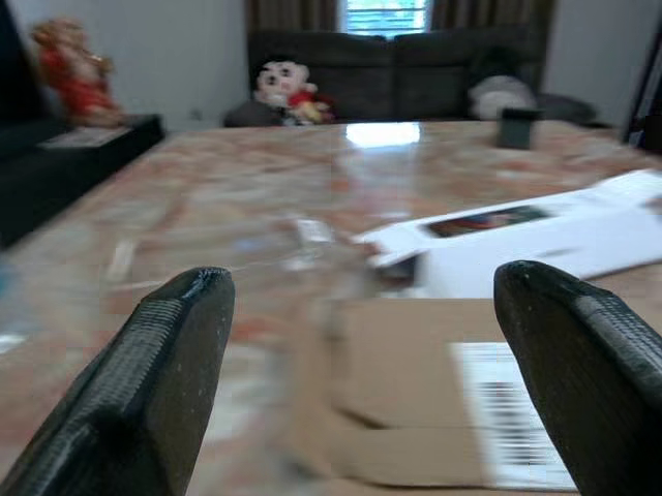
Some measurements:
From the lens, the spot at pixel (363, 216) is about 0.493m away.
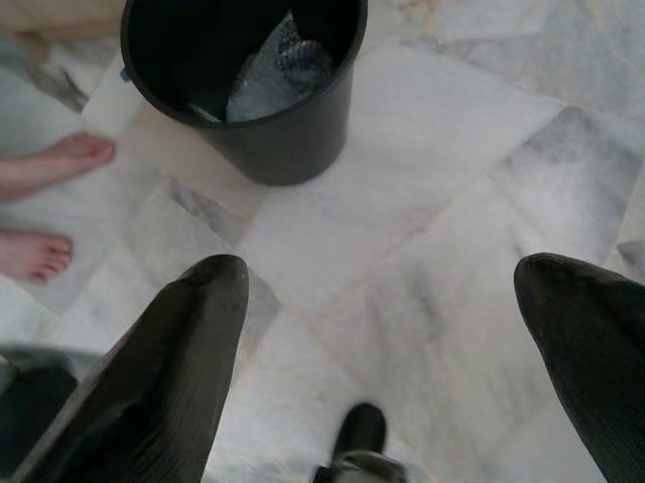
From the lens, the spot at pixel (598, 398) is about 0.072m away.
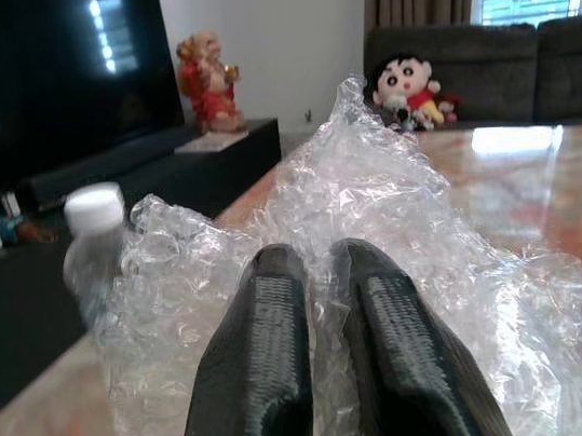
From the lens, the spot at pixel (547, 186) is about 0.553m away.
